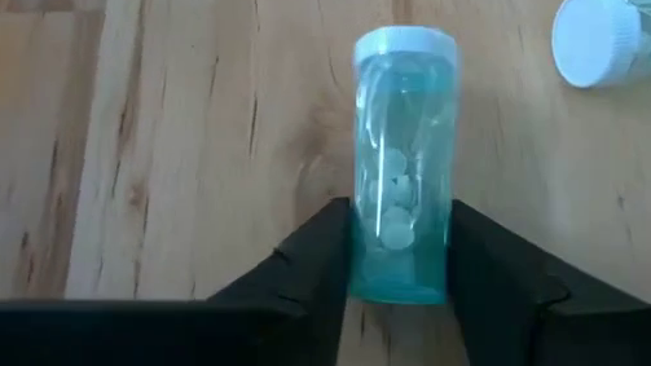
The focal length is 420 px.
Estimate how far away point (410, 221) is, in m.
0.09
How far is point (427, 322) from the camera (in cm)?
10.6
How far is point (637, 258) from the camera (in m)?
0.11
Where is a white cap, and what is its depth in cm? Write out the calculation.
Position in the image: (595, 35)
Opposite edges: (551, 37), (639, 37)
Apparent size = 639 - 551 = 88 px
Real size: about 2.4 cm
Depth = focal length * real size / apparent size = 420 * 2.4 / 88 = 11.5 cm
